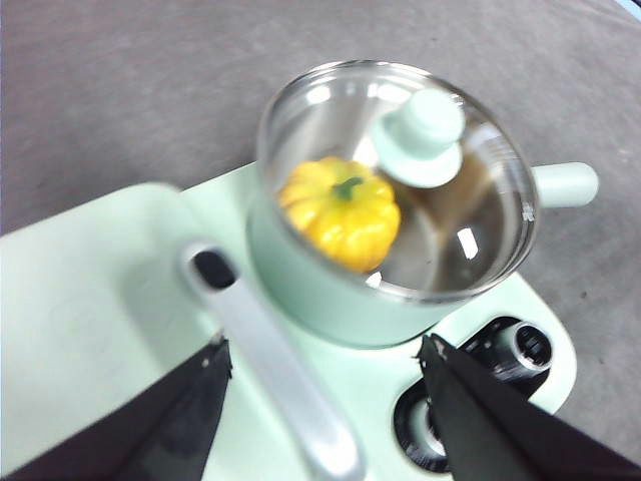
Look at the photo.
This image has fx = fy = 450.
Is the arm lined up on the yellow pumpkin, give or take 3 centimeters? Yes
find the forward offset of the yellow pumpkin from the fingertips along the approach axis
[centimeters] About 14.3 centimeters
